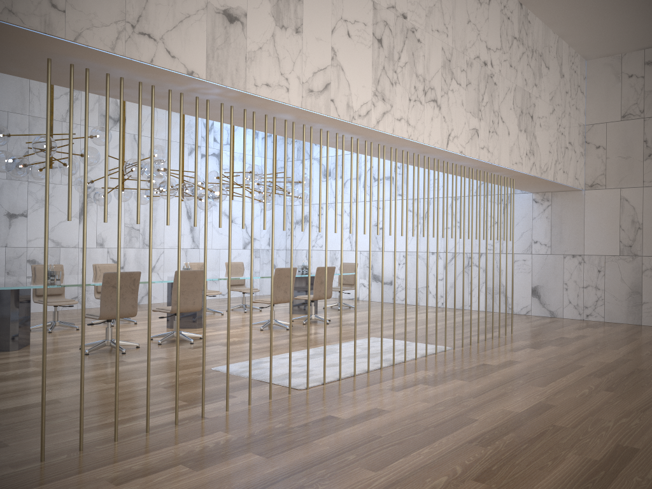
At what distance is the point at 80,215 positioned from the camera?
37.7ft

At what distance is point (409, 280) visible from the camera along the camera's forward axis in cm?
1338

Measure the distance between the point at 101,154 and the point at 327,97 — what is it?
27.2 feet

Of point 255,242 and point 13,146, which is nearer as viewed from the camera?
point 13,146

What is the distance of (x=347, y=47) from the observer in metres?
5.24

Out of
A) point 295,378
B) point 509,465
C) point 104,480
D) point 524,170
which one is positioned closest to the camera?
point 104,480

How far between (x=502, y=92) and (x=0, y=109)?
8.78 metres

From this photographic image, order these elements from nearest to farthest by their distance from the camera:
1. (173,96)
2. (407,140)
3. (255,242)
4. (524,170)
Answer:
1. (173,96)
2. (407,140)
3. (524,170)
4. (255,242)

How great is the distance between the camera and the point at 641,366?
6.53 m

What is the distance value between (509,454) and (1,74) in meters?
10.8

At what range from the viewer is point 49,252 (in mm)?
11032

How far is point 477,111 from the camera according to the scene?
288 inches

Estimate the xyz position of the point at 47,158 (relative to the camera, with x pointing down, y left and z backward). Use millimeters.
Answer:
(-525, 1694, -3434)

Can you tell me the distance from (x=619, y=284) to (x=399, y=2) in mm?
7290

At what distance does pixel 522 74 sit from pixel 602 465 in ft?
21.1

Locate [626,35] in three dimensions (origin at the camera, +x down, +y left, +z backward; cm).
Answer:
(-355, -512, -962)

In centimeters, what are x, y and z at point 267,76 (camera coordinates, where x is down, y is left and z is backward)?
(-133, 47, -446)

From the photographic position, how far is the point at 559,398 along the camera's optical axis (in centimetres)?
507

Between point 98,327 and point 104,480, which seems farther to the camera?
point 98,327

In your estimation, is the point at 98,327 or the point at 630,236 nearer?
the point at 98,327

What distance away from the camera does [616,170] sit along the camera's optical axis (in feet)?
34.5

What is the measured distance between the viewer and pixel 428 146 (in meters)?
6.50

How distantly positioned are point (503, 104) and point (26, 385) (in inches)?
267
